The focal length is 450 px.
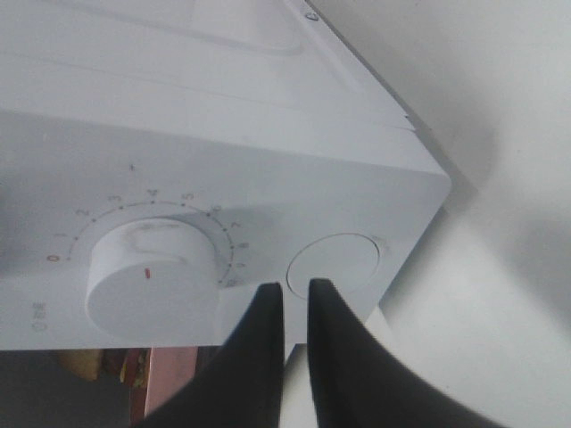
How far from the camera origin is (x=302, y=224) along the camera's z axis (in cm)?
14.3

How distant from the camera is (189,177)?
0.12 meters

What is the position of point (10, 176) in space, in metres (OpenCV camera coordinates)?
(-0.067, -0.005, 0.110)

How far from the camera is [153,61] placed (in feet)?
0.47

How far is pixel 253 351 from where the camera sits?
0.08m

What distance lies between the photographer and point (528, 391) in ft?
0.45

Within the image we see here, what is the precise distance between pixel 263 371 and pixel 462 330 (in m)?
0.11

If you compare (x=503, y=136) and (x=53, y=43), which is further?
(x=503, y=136)

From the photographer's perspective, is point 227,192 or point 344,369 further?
point 227,192

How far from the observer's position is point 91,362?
33.2 centimetres

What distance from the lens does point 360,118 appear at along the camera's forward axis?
16.4 cm

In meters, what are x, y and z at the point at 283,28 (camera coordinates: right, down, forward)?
(-0.001, -0.087, 0.231)

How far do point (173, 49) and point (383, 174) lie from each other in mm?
85

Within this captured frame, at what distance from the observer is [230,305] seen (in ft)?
0.53

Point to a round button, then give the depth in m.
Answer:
[335, 264], 0.160 m

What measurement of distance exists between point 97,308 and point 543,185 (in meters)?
0.14

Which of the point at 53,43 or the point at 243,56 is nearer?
the point at 53,43

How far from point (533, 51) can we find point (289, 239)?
103 millimetres
